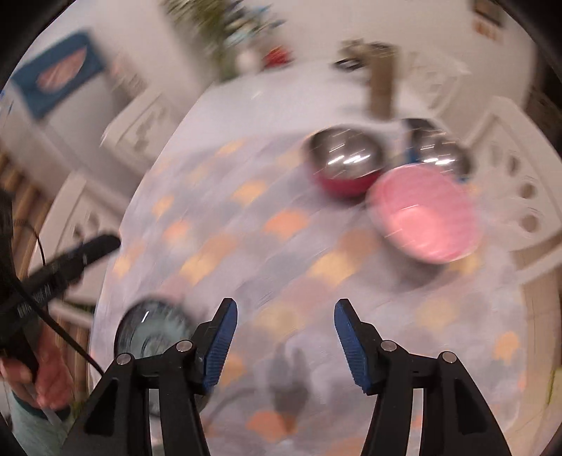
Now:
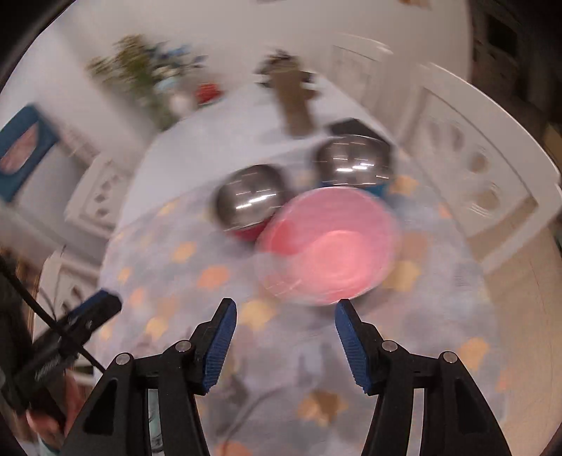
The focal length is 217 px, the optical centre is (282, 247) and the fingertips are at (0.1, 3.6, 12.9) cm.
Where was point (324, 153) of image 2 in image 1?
[416, 137]
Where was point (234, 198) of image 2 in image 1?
[326, 151]
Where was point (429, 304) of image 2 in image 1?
[483, 293]
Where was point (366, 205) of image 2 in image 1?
[455, 193]
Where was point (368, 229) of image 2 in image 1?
[453, 214]
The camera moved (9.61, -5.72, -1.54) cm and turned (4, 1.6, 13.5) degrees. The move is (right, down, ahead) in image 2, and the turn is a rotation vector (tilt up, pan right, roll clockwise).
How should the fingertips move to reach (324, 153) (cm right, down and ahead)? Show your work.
Match in image 1: (416, 137)
Lens distortion: too large to triangulate
Depth ≈ 29.5 cm
Right of the camera ≈ 6.1 cm
Down from the camera ≈ -14.1 cm
From the fingertips = (right, down, depth) - fingertips = (6.1, -14.1, 29.5) - (0.1, 3.6, 12.9) = (6.0, -17.7, 16.6) cm
If I closed now, would that point be between the fingertips? no
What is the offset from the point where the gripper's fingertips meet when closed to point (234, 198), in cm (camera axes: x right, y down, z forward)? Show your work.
Match in image 1: (326, 151)
Lens distortion: small
Corrected for the turn = (326, 151) rotated by (-4, -1.6, -13.5) degrees = (298, 162)
Disparity in x = 298 - 234 = 64 px
Pixels from centre = 298 - 282 = 16 px
Depth = (focal length × move right - pixels from centre × move ahead) / disparity = (217 × 9.61 - 16 × (-1.54)) / 64 = (2085.37 - (-24.64)) / 64 = 2110.01 / 64 = 33.0 cm
Right of the camera ≈ -7.7 cm
Down from the camera ≈ -7.9 cm
From the fingertips = (right, down, depth) - fingertips = (-7.7, -7.9, 33.0) - (0.1, 3.6, 12.9) = (-7.8, -11.5, 20.1) cm
If I closed now, would that point be between the fingertips? no
